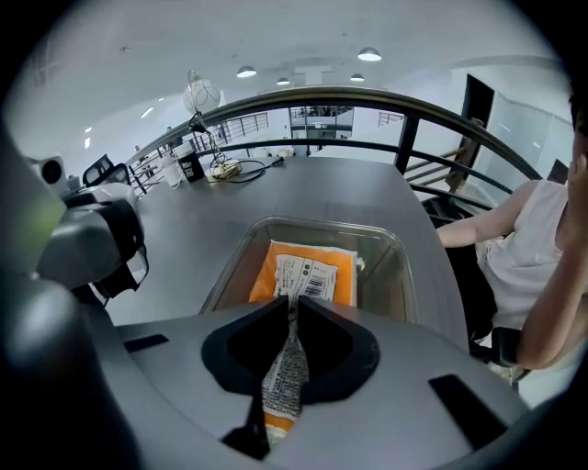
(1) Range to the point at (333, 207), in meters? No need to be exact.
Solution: Approx. 0.29 metres
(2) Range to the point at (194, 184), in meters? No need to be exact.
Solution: Approx. 0.46 metres
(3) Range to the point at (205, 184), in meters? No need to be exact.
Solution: Approx. 0.44 metres
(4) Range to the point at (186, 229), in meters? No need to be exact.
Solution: Approx. 0.28 metres
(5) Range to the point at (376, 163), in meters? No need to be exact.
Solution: Approx. 0.45 metres
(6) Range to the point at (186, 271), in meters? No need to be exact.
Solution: Approx. 0.20 metres
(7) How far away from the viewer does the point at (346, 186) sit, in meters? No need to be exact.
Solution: Approx. 0.34 metres
